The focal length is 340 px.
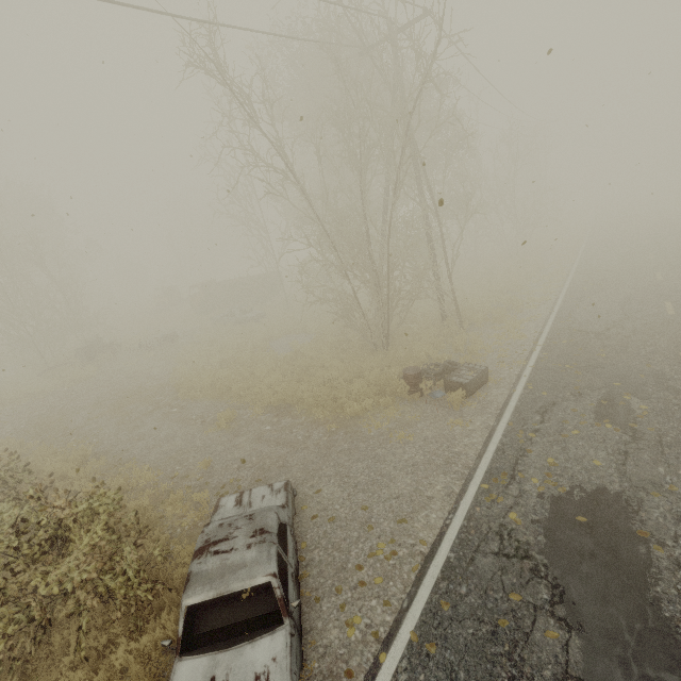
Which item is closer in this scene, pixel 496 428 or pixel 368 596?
pixel 368 596

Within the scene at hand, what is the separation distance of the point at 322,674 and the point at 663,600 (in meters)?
4.58

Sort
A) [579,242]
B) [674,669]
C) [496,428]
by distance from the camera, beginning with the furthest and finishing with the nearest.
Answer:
[579,242] → [496,428] → [674,669]

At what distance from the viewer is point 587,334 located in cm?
1207

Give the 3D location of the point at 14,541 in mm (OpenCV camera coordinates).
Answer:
(-4886, 3005, 5102)

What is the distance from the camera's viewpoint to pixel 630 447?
272 inches

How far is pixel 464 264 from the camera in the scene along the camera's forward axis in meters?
28.5

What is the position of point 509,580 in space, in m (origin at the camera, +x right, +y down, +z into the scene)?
(2.50, 3.56, 5.05)

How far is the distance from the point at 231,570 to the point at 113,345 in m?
24.0

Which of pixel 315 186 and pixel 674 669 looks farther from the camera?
pixel 315 186

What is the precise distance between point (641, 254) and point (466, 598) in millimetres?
24280

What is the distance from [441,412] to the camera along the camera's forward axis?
9.75m

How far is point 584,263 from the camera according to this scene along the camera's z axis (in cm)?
2158

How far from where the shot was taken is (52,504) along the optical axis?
5.52 meters

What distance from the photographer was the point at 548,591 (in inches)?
189

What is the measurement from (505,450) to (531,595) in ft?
10.5

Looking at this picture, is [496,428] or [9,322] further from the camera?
[9,322]

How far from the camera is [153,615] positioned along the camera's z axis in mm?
5551

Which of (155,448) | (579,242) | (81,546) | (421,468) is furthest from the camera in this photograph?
(579,242)
